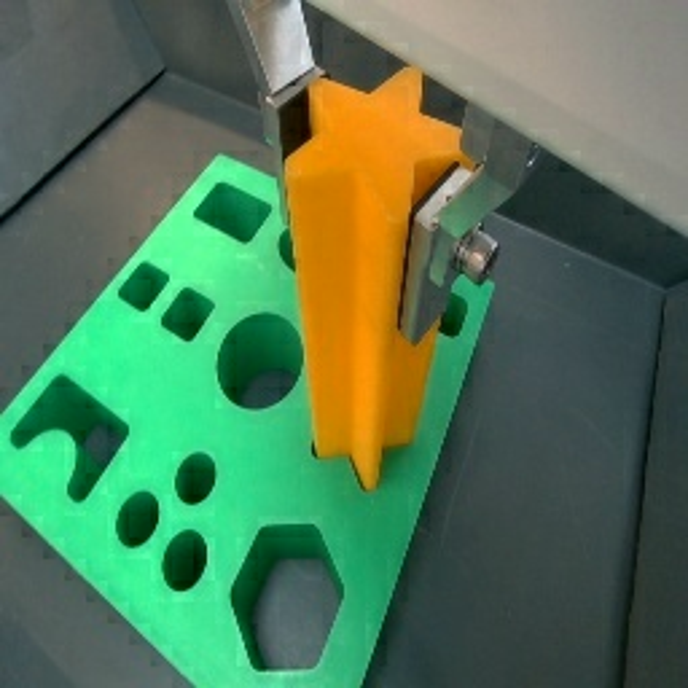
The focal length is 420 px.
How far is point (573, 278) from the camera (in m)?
0.346
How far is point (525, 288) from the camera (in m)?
0.341
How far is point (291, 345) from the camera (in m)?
0.284
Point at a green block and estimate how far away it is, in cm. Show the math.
Position in the image: (143, 452)
Edges: (59, 346), (414, 520)
Apparent size = sqrt((414 - 59)^2 + (520 - 346)^2) = 395 px
Actual size ≈ 23.1 cm
Depth = focal length * actual size / apparent size = 420 * 23.1 / 395 = 24.6 cm
